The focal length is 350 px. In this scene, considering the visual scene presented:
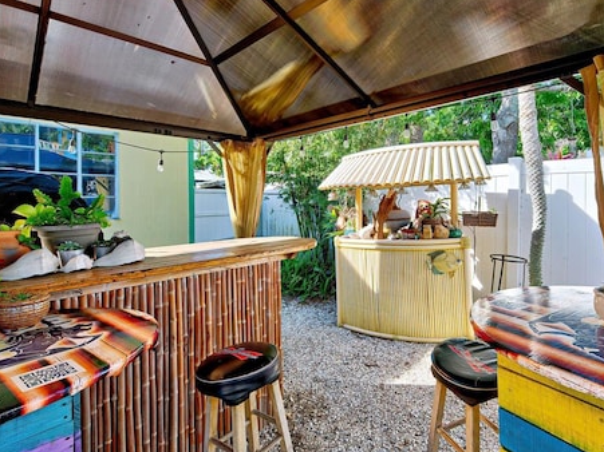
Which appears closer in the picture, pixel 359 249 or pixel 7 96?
pixel 7 96

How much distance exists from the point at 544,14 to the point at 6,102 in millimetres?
3997

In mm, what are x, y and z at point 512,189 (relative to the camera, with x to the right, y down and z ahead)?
(3032, -529, 4590)

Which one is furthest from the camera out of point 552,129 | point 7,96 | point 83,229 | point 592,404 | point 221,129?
point 552,129

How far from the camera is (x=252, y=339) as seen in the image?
266 cm

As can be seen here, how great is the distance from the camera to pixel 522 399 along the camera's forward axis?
1.27 metres

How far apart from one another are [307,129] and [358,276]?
2.04m

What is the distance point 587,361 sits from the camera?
3.07 feet

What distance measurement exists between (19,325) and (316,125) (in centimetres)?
294

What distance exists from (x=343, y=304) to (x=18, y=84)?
4028 millimetres

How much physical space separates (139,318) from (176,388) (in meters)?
0.91

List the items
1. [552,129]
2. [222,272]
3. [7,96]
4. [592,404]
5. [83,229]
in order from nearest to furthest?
[592,404], [83,229], [222,272], [7,96], [552,129]

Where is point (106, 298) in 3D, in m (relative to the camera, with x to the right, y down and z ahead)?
(-0.99, 0.38, 1.95)

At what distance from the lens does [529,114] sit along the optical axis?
493 cm

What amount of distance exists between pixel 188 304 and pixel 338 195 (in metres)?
4.74

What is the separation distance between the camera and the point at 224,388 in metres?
1.59

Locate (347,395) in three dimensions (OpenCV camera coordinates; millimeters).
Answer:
(429, 1512, 3066)

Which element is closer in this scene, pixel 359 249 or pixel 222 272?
pixel 222 272

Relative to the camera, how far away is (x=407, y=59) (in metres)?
2.53

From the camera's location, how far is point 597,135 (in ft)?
6.00

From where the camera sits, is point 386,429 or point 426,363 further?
point 426,363

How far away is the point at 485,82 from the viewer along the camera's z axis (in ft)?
7.74

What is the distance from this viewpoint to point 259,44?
3003mm
